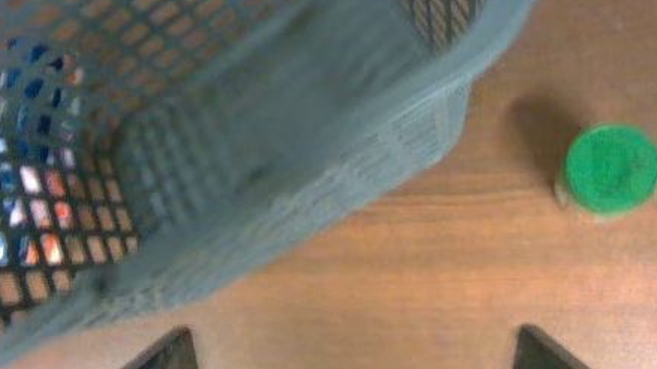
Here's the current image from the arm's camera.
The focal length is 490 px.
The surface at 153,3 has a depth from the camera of 45.8 centimetres.
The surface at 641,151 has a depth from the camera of 34.2 centimetres.
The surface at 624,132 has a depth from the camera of 34.8 centimetres.
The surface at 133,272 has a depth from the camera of 24.0 centimetres.
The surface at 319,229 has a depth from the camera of 48.3 centimetres.
